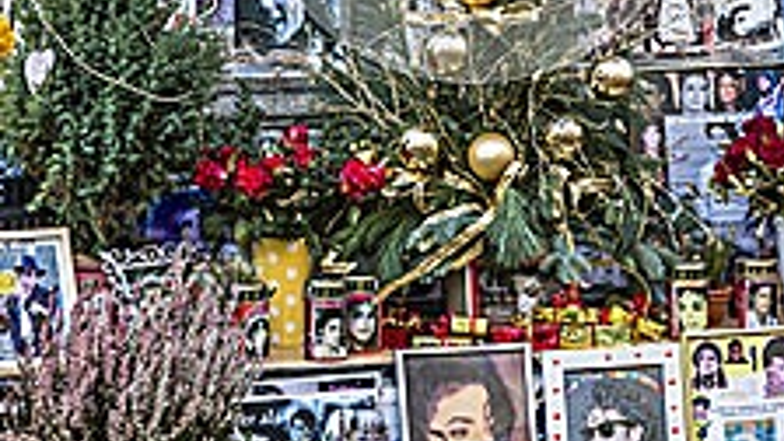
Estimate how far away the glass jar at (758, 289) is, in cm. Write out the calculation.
Edges: (754, 258), (759, 330)
Actual size ≈ 15.5 cm
Apparent size = sqrt((759 - 754)^2 + (330 - 258)^2) = 72 px
Focal length ≈ 5380 px
Distance = focal length * actual size / apparent size = 5380 * 15.5 / 72 = 1158.2 cm
